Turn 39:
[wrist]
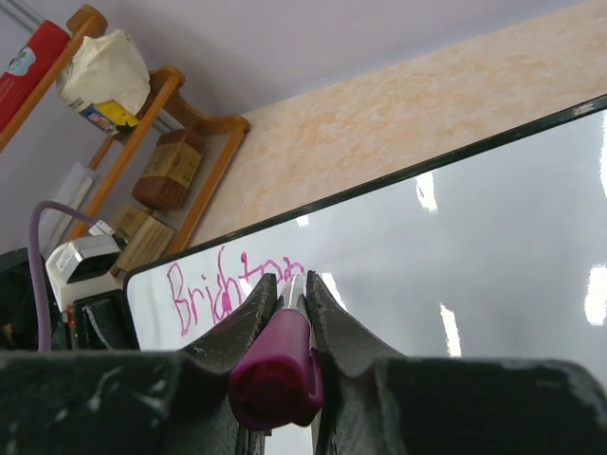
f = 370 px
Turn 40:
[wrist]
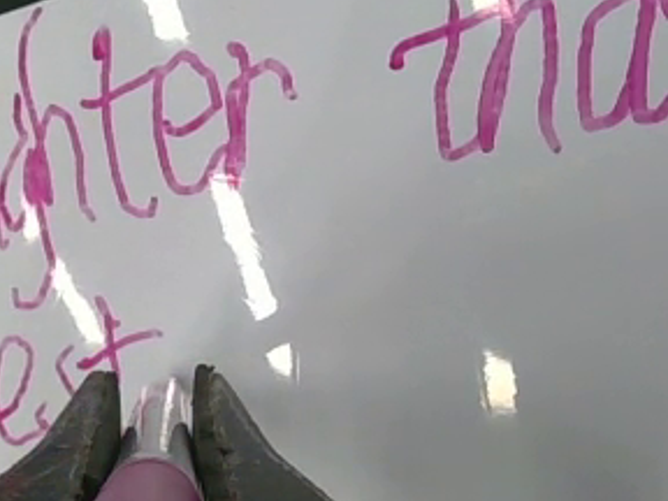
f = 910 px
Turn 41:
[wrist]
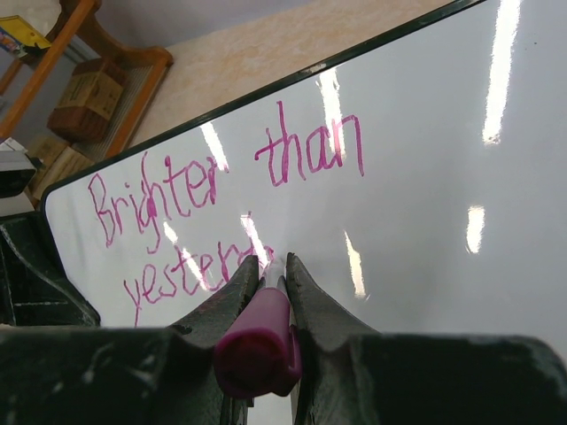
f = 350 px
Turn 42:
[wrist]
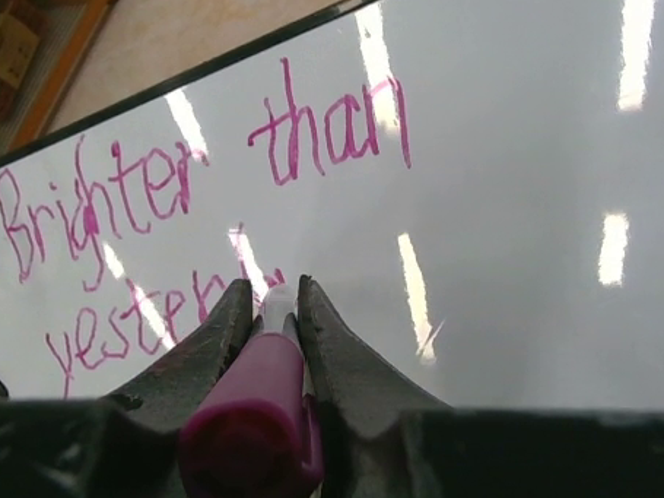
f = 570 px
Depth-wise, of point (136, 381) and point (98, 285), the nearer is point (136, 381).
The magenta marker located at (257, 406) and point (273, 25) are 0.515m apart.
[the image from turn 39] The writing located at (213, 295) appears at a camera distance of 0.280m.
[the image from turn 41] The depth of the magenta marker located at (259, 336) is 0.064m.
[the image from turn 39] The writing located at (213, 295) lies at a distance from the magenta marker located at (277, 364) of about 0.228m.
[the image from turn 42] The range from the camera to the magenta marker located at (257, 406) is 0.065m.
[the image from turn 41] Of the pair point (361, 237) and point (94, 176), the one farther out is point (94, 176).
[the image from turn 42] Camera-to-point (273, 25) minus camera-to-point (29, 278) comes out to 0.230m.
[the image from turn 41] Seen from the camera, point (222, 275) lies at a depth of 0.243m.
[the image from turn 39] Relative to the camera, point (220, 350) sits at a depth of 0.077m.
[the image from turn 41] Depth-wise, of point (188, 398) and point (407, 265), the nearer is point (188, 398).
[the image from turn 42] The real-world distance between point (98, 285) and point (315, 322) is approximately 0.199m.
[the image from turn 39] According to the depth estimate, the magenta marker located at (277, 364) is 0.063m from the camera.
